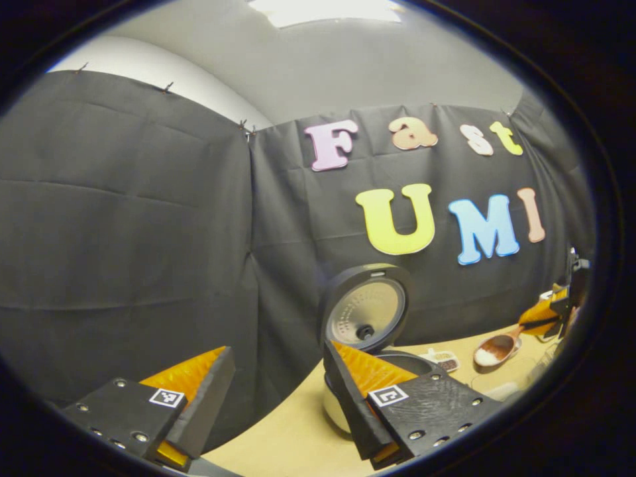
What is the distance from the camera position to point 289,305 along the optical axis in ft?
2.996

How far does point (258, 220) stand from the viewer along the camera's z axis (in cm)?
101.8

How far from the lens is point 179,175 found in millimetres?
674

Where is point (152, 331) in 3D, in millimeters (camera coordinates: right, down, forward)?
(-492, 335, 441)

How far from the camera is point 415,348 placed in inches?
25.85

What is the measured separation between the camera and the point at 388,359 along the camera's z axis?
0.386 meters

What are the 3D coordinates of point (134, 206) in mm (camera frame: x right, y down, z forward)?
(-573, -122, 479)

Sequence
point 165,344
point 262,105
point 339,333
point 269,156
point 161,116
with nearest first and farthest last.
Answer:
1. point 339,333
2. point 165,344
3. point 161,116
4. point 269,156
5. point 262,105

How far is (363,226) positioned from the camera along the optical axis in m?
0.902

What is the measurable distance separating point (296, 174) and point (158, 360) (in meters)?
1.099

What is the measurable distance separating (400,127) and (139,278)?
4.550 feet

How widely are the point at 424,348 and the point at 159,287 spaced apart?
3.218 ft

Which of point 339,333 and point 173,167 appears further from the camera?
point 173,167

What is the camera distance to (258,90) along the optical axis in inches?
82.53

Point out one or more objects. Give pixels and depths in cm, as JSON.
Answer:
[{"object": "open rice cooker", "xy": [367, 318], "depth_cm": 43.6}]

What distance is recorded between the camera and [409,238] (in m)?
0.831

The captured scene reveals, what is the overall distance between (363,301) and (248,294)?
0.640m

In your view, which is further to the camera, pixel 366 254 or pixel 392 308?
pixel 366 254
